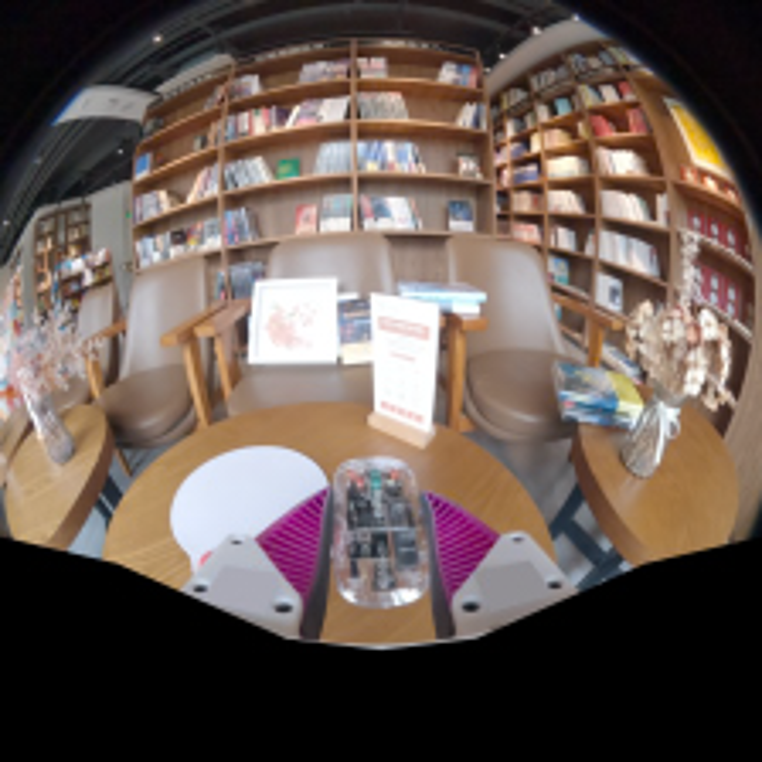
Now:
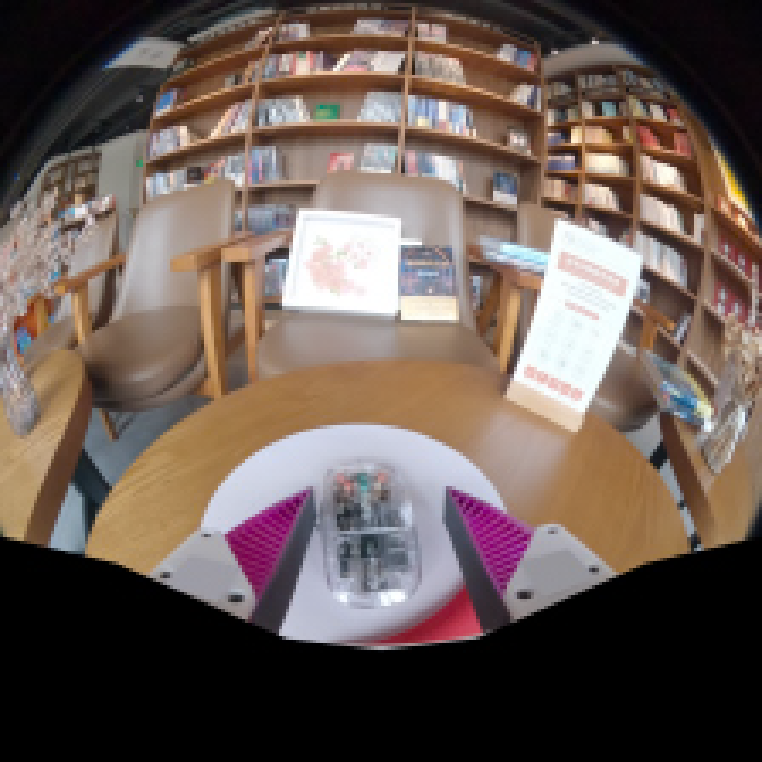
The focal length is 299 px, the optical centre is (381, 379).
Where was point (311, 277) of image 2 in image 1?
[269, 337]
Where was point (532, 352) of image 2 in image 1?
[380, 390]
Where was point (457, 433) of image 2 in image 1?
[321, 451]
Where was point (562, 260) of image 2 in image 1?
[380, 322]
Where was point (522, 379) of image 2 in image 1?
[380, 410]
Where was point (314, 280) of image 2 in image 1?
[272, 340]
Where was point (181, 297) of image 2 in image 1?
[174, 358]
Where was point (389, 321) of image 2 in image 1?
[333, 367]
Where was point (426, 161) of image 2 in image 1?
[381, 204]
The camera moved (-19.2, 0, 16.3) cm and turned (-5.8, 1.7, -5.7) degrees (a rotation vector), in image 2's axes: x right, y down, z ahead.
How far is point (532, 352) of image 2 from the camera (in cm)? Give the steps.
Same point in image 1: (380, 390)
Lens distortion: too large to triangulate
Depth by eye ≈ 31.8 cm
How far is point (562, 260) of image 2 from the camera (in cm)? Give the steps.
Same point in image 1: (380, 322)
Lens distortion: too large to triangulate
Depth by eye ≈ 25.1 cm
